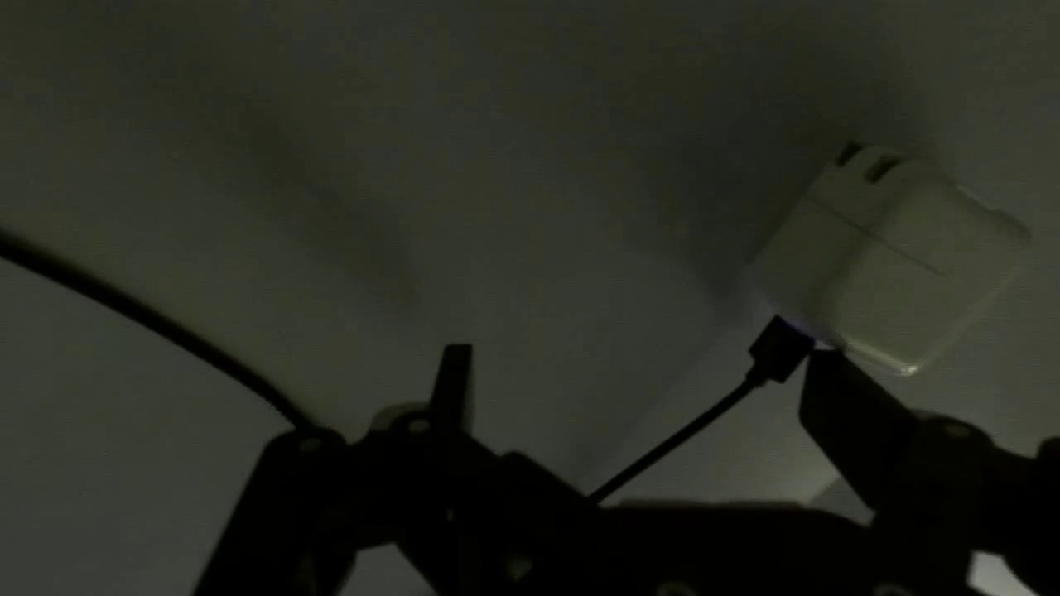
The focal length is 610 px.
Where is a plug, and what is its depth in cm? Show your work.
Position in the image: (902, 265)
Opposite edges: (834, 345), (944, 179)
Apparent size = sqrt((944 - 834)^2 + (345 - 179)^2) = 199 px
Physical size: about 4.3 cm
Depth = focal length * physical size / apparent size = 610 * 4.3 / 199 = 13.2 cm
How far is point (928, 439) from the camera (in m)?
0.11
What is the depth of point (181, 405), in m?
0.17
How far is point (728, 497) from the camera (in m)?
0.22
